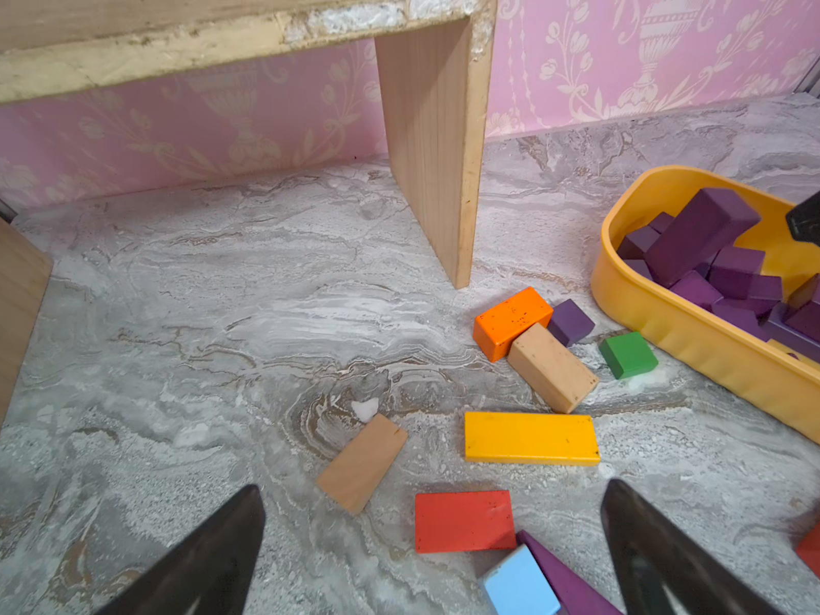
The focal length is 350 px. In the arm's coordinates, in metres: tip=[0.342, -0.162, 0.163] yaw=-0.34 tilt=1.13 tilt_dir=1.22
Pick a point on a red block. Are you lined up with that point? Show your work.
Red block: at (465, 521)
Spot straight below the gripper: (431, 546)
Gap right in the picture ≈ 0.020 m
Gap up in the picture ≈ 0.011 m
Picture right, in the arm's axes = (cos(yaw), sin(yaw)) = (cos(-0.34), sin(-0.34)) = (0.943, -0.333)
Picture up, in the arm's axes = (-sin(yaw), cos(yaw)) = (0.333, 0.943)
Move = gap right · picture right + gap up · picture up = 0.020 · (0.943, -0.333) + 0.011 · (0.333, 0.943) = (0.023, 0.004) m
Goal = tip + move = (0.342, -0.162) + (0.023, 0.004) = (0.365, -0.158) m
Distance to move = √(0.023² + 0.004²) = 0.023 m
Lined up (within 0.02 m)? 0.023 ≥ 0.02, so no
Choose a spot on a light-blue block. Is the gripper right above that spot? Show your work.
Light-blue block: at (519, 588)
Spot straight below the gripper: (431, 546)
Gap right in the picture ≈ 0.046 m
Gap up in the picture ≈ -0.019 m
Picture right, in the arm's axes = (cos(yaw), sin(yaw)) = (cos(-0.34), sin(-0.34)) = (0.943, -0.333)
Picture up, in the arm's axes = (-sin(yaw), cos(yaw)) = (0.333, 0.943)
Move = gap right · picture right + gap up · picture up = 0.046 · (0.943, -0.333) + (-0.019) · (0.333, 0.943) = (0.037, -0.033) m
Goal = tip + move = (0.342, -0.162) + (0.037, -0.033) = (0.379, -0.195) m
Distance to move = √(0.037² + (-0.033)²) = 0.050 m
Lined up (within 0.02 m)? 0.050 ≥ 0.02, so no
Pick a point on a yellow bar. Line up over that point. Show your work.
Yellow bar: at (532, 437)
Spot straight below the gripper: (431, 546)
Gap right in the picture ≈ 0.069 m
Gap up in the picture ≈ 0.059 m
Picture right, in the arm's axes = (cos(yaw), sin(yaw)) = (cos(-0.34), sin(-0.34)) = (0.943, -0.333)
Picture up, in the arm's axes = (-sin(yaw), cos(yaw)) = (0.333, 0.943)
Move = gap right · picture right + gap up · picture up = 0.069 · (0.943, -0.333) + 0.059 · (0.333, 0.943) = (0.085, 0.033) m
Goal = tip + move = (0.342, -0.162) + (0.085, 0.033) = (0.427, -0.129) m
Distance to move = √(0.085² + 0.033²) = 0.091 m
Already lined up (within 0.02 m)? 0.091 ≥ 0.02, so no
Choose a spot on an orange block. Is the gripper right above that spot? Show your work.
Orange block: at (511, 320)
Spot straight below the gripper: (431, 546)
Gap right in the picture ≈ 0.064 m
Gap up in the picture ≈ 0.140 m
Picture right, in the arm's axes = (cos(yaw), sin(yaw)) = (cos(-0.34), sin(-0.34)) = (0.943, -0.333)
Picture up, in the arm's axes = (-sin(yaw), cos(yaw)) = (0.333, 0.943)
Move = gap right · picture right + gap up · picture up = 0.064 · (0.943, -0.333) + 0.140 · (0.333, 0.943) = (0.107, 0.111) m
Goal = tip + move = (0.342, -0.162) + (0.107, 0.111) = (0.449, -0.051) m
Distance to move = √(0.107² + 0.111²) = 0.154 m
Lined up (within 0.02 m)? 0.154 ≥ 0.02, so no
